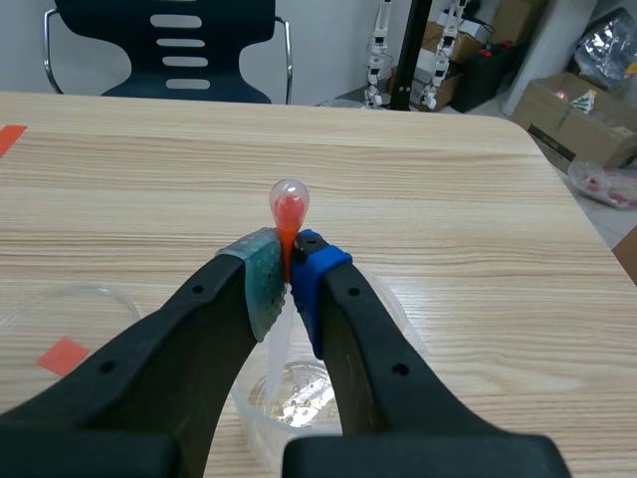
Which one is closer to the lens, point [479, 354] or point [68, 136], in this image?
=> point [479, 354]
Nearer to camera: point [386, 212], or point [595, 184]?
=> point [386, 212]
Point [239, 150] — depth?
=> 0.378 m
Depth to point [601, 139], please.
=> 1.528 m
I want to know how far point [313, 273] is from the camera.
=> 0.099 m
Between point [601, 139] and point [239, 150], how far is it?
=> 1.679 m
